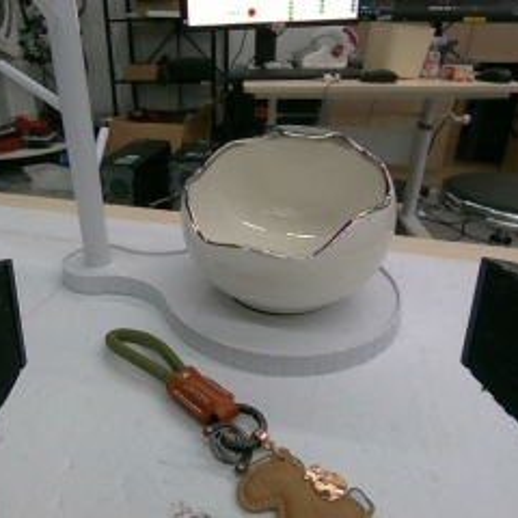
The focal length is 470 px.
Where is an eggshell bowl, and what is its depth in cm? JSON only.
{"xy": [290, 221], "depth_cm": 35.3}
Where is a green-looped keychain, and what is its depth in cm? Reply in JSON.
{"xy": [225, 415], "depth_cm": 23.8}
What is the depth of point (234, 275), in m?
0.279
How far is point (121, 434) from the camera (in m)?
0.240
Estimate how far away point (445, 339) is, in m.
0.302
